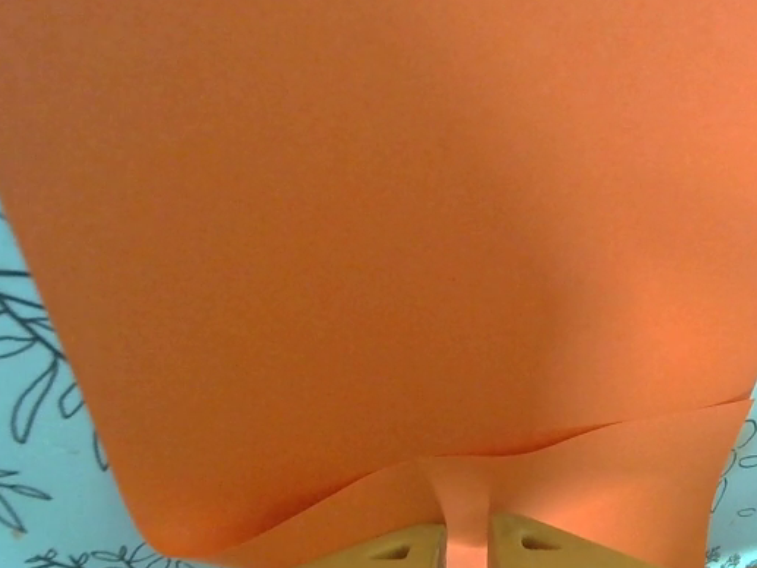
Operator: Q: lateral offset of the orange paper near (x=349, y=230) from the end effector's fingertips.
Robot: 1.2 cm left
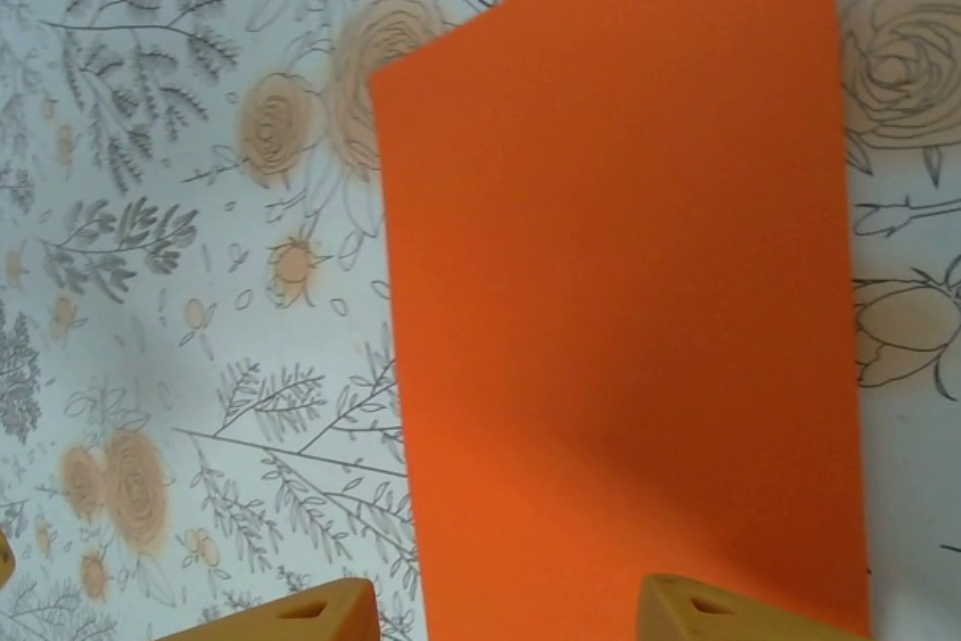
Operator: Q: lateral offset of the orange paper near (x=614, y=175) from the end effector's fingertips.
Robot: 2.0 cm right
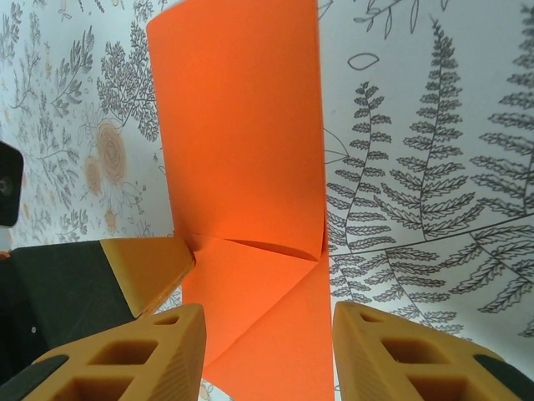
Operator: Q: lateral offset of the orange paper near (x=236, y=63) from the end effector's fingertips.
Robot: 1.3 cm left
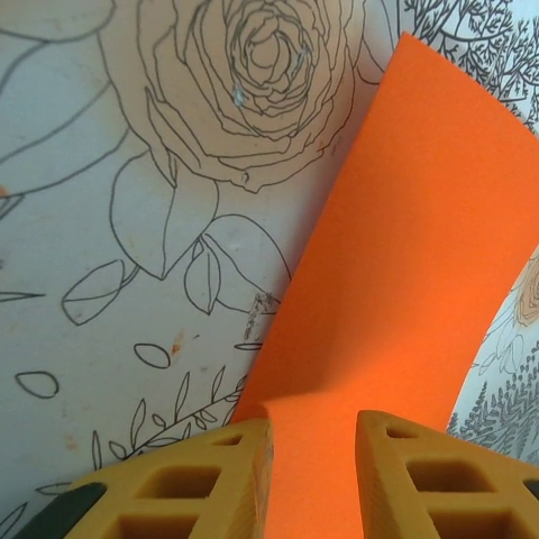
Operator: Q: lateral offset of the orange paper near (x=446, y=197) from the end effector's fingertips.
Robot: 3.1 cm right
